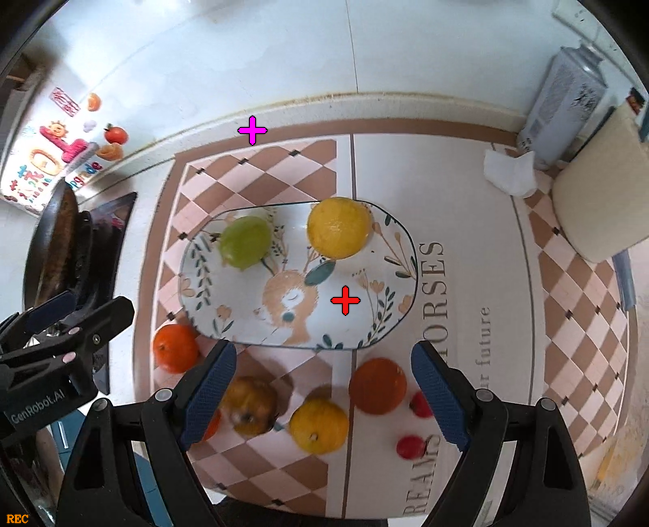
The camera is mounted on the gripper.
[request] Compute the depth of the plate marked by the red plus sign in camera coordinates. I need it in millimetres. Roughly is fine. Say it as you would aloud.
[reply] Two hundred sixty-one millimetres
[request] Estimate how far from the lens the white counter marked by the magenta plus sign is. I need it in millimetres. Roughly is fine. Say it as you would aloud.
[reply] Three hundred fifty-three millimetres
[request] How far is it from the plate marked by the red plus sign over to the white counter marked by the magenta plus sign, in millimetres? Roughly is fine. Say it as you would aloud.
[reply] Three hundred fourteen millimetres
